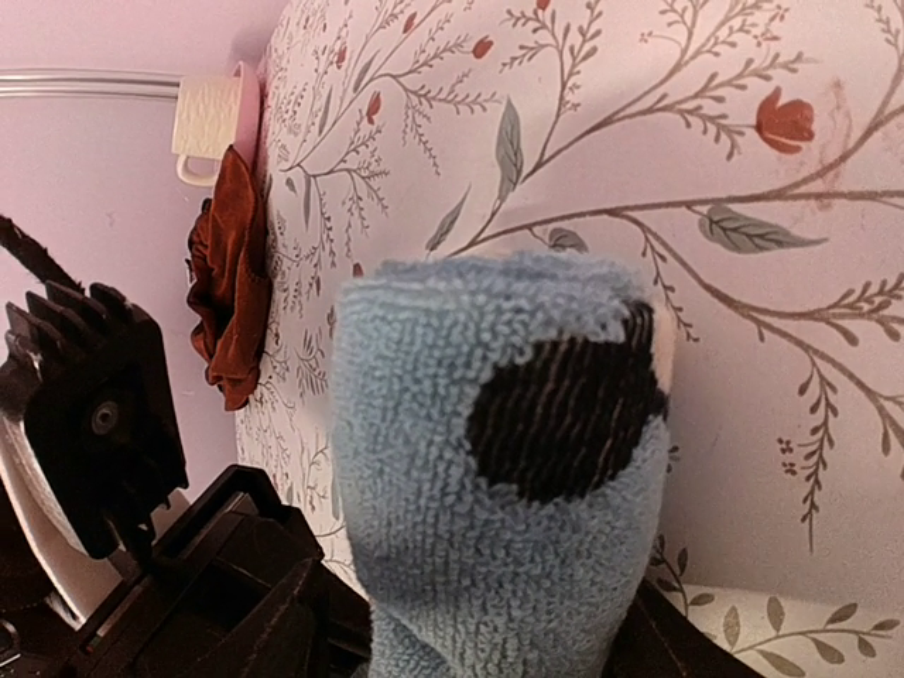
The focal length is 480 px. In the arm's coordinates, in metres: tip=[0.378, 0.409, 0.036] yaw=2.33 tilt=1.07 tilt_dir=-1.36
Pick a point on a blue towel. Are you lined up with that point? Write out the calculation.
Blue towel: at (500, 437)
Spot straight below the gripper: (555, 549)
Error right in the picture ≈ 0.032 m, after correcting for the viewing angle (in raw pixels, the point is left of the landing spot)
Error up in the picture ≈ 0.038 m
Picture right, in the arm's axes = (cos(yaw), sin(yaw)) = (cos(2.33), sin(2.33)) = (-0.688, 0.725)
Picture up, in the arm's axes = (-sin(yaw), cos(yaw)) = (-0.725, -0.688)
Move = error right × picture right + error up × picture up = 0.032 × (-0.688, 0.725) + 0.038 × (-0.725, -0.688) = (-0.050, -0.003) m
New position = tip + move = (0.378, 0.409) + (-0.050, -0.003) = (0.328, 0.406) m
Length of the move = √((-0.050)² + (-0.003)²) = 0.050 m
Lined up (within 0.02 m)? 0.050 ≥ 0.02, so no
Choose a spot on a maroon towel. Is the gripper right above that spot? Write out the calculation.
Maroon towel: at (228, 353)
Spot straight below the gripper: (555, 549)
Error right in the picture ≈ -0.359 m
Error up in the picture ≈ 0.051 m
Picture right, in the arm's axes = (cos(yaw), sin(yaw)) = (cos(2.33), sin(2.33)) = (-0.688, 0.725)
Picture up, in the arm's axes = (-sin(yaw), cos(yaw)) = (-0.725, -0.688)
Move = error right × picture right + error up × picture up = -0.359 × (-0.688, 0.725) + 0.051 × (-0.725, -0.688) = (0.210, -0.295) m
New position = tip + move = (0.378, 0.409) + (0.210, -0.295) = (0.588, 0.114) m
Length of the move = √(0.210² + (-0.295)²) = 0.362 m
Lined up (within 0.02 m)? 0.362 ≥ 0.02, so no
